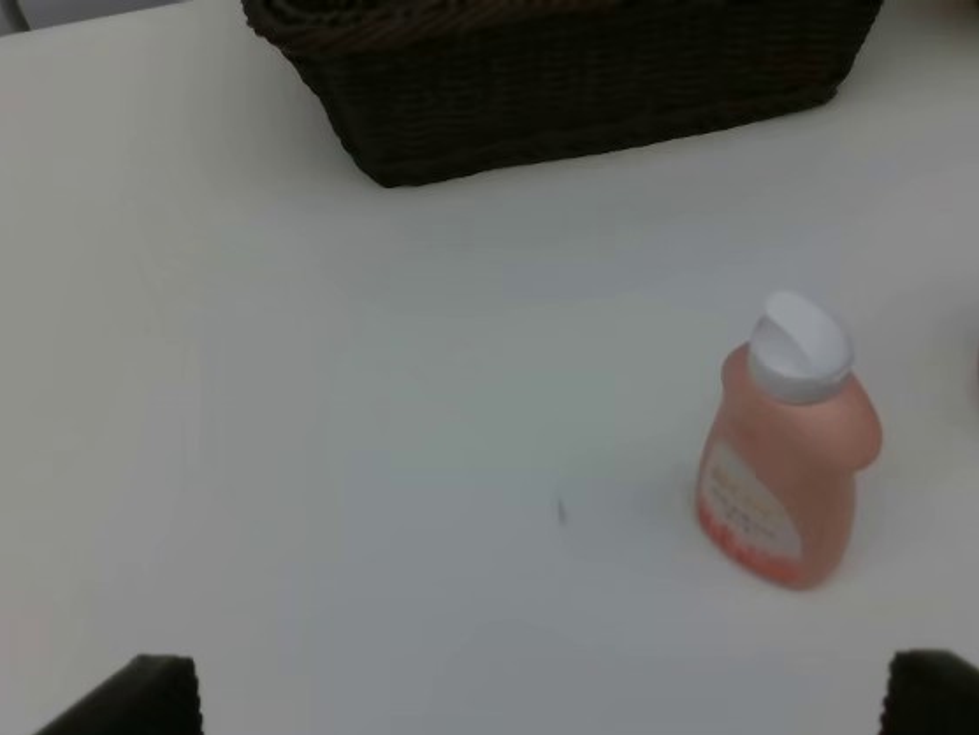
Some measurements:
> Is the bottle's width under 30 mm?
No.
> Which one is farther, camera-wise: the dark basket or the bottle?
The dark basket.
